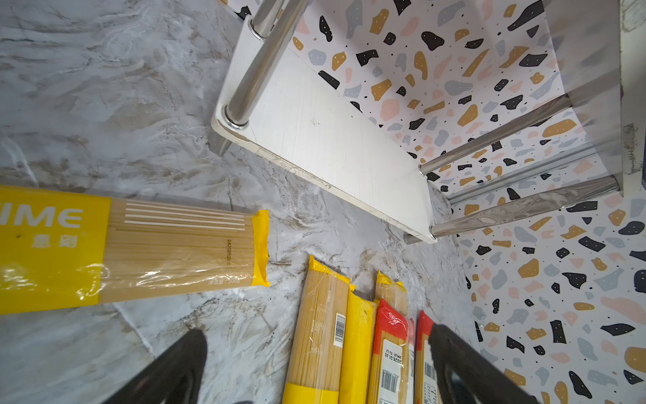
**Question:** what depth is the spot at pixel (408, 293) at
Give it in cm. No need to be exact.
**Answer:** 50 centimeters.

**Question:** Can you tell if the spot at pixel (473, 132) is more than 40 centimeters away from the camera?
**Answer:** Yep.

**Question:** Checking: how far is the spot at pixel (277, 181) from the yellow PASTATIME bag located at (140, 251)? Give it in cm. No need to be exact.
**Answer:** 19 centimeters.

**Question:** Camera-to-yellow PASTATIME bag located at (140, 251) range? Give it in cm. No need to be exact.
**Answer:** 20 centimeters.

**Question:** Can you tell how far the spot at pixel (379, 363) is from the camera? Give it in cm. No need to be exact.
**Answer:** 32 centimeters.

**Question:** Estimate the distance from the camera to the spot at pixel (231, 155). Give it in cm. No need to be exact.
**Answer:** 31 centimeters.

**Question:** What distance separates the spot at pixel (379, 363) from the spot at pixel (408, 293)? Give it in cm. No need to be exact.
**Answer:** 21 centimeters.

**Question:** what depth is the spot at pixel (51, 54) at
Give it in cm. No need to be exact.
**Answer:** 22 centimeters.

